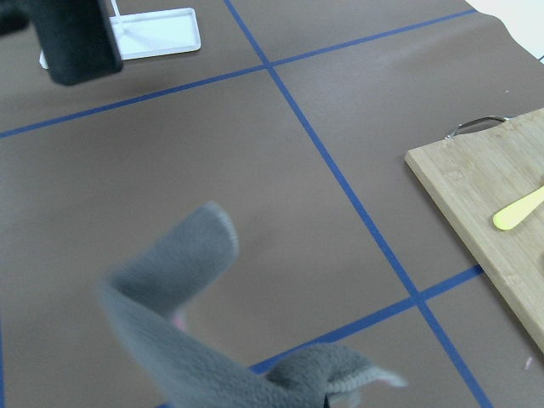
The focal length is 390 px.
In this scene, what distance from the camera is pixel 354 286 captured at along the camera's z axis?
40.6 centimetres

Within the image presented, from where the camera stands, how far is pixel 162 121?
1.745 feet

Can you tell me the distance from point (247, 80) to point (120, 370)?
0.413 metres

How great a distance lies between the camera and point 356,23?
2.171 ft

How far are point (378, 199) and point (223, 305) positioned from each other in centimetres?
21.7

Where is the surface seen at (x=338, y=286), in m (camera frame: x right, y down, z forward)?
(0.068, 0.087, 0.406)

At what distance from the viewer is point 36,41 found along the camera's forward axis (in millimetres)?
626

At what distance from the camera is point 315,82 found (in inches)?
22.81

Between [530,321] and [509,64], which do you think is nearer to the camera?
[530,321]

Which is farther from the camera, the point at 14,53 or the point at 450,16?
the point at 450,16

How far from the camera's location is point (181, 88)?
0.567m

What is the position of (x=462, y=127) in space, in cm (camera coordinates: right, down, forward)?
(25.6, -10.1, 53.1)

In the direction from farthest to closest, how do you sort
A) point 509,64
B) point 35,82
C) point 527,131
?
1. point 509,64
2. point 35,82
3. point 527,131

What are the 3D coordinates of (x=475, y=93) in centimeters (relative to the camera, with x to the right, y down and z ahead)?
(29.4, -15.9, 57.0)

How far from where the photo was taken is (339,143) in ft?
1.686

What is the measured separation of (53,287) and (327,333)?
0.280 metres

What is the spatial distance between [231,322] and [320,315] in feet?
0.289

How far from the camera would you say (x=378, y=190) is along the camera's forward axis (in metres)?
0.473

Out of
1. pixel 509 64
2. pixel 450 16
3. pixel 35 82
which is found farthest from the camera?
pixel 450 16

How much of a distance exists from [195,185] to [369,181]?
8.34 inches

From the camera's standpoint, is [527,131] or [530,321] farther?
[527,131]

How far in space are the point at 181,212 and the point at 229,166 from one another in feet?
0.281

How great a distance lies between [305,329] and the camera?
15.04 inches
